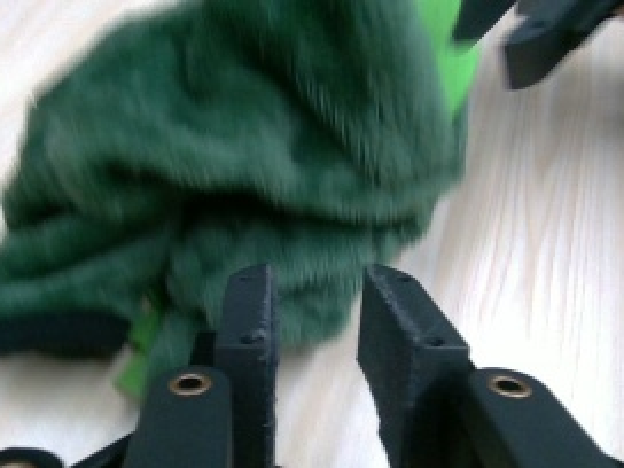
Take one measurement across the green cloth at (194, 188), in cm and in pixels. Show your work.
Real span ~ 13.9 cm
Endpoints: (5, 188), (446, 188)
Span in the image = 446 - 5 = 441 px
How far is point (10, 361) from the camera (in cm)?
16.2
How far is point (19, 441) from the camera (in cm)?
14.8
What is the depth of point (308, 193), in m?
0.14
